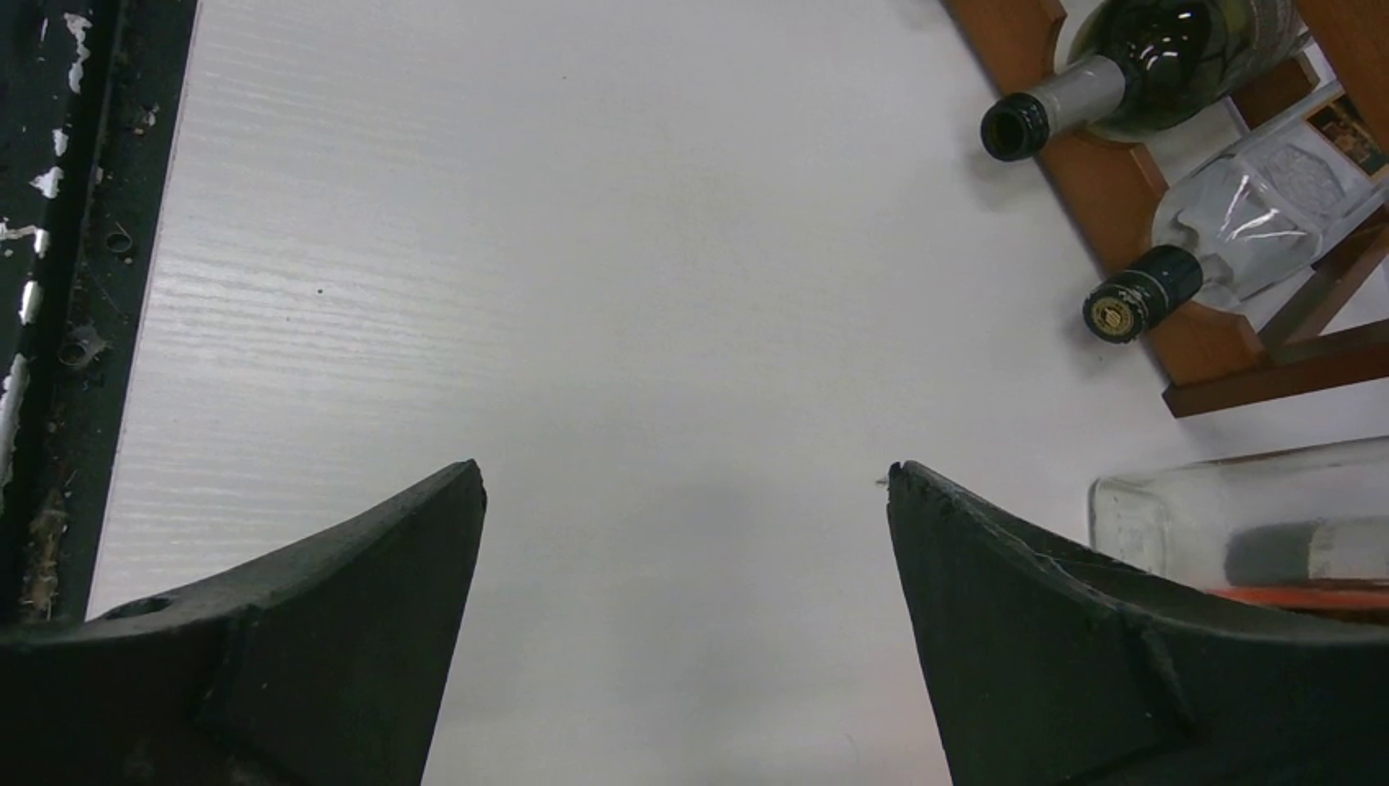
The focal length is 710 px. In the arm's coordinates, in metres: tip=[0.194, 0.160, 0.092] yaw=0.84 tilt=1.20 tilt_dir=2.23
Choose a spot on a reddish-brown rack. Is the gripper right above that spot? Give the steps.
Reddish-brown rack: pixel (1232, 367)
Spot straight below the gripper: (572, 514)
Gap right in the picture ≈ 0.309 m
Gap up in the picture ≈ 0.079 m
Picture right, in the arm's axes = (cos(yaw), sin(yaw)) = (cos(0.84), sin(0.84)) = (0.667, 0.745)
Picture up, in the arm's axes = (-sin(yaw), cos(yaw)) = (-0.745, 0.667)
Move = gap right × picture right + gap up × picture up = 0.309 × (0.667, 0.745) + 0.079 × (-0.745, 0.667) = (0.147, 0.283) m
Goal = tip + move = (0.194, 0.160) + (0.147, 0.283) = (0.341, 0.443) m
Distance to move = √(0.147² + 0.283²) = 0.319 m
Lined up (within 0.02 m)? 0.319 ≥ 0.02, so no
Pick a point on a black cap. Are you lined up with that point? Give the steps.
Black cap: pixel (1140, 295)
Spot straight below the gripper: (572, 514)
Gap right in the picture ≈ 0.232 m
Gap up in the picture ≈ 0.099 m
Picture right, in the arm's axes = (cos(yaw), sin(yaw)) = (cos(0.84), sin(0.84)) = (0.667, 0.745)
Picture up, in the arm's axes = (-sin(yaw), cos(yaw)) = (-0.745, 0.667)
Move = gap right × picture right + gap up × picture up = 0.232 × (0.667, 0.745) + 0.099 × (-0.745, 0.667) = (0.081, 0.239) m
Goal = tip + move = (0.194, 0.160) + (0.081, 0.239) = (0.275, 0.399) m
Distance to move = √(0.081² + 0.239²) = 0.252 m
Lined up (within 0.02 m)? 0.252 ≥ 0.02, so no
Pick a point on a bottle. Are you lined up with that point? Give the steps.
Bottle: pixel (1260, 212)
Spot straight below the gripper: (572, 514)
Gap right in the picture ≈ 0.292 m
Gap up in the picture ≈ 0.142 m
Picture right, in the arm's axes = (cos(yaw), sin(yaw)) = (cos(0.84), sin(0.84)) = (0.667, 0.745)
Picture up, in the arm's axes = (-sin(yaw), cos(yaw)) = (-0.745, 0.667)
Move = gap right × picture right + gap up × picture up = 0.292 × (0.667, 0.745) + 0.142 × (-0.745, 0.667) = (0.089, 0.312) m
Goal = tip + move = (0.194, 0.160) + (0.089, 0.312) = (0.283, 0.472) m
Distance to move = √(0.089² + 0.312²) = 0.324 m
Lined up (within 0.02 m)? 0.324 ≥ 0.02, so no
